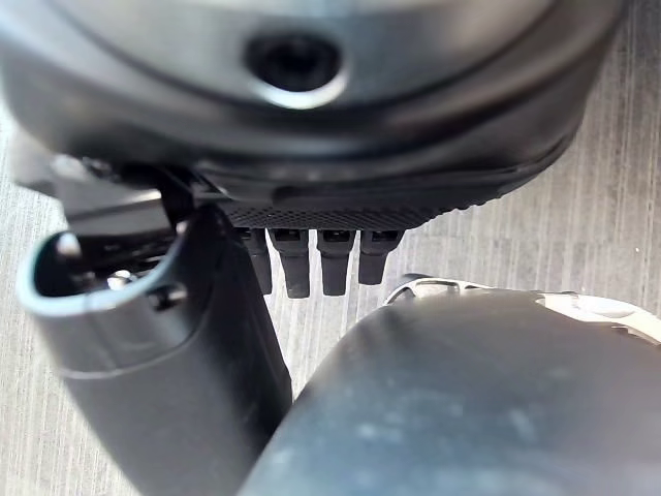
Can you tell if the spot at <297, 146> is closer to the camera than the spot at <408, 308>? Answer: Yes
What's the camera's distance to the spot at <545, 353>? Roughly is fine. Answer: That's 7 cm.
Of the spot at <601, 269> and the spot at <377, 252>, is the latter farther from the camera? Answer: No
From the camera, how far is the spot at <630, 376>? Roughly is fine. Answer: Around 6 cm.
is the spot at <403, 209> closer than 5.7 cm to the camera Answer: No
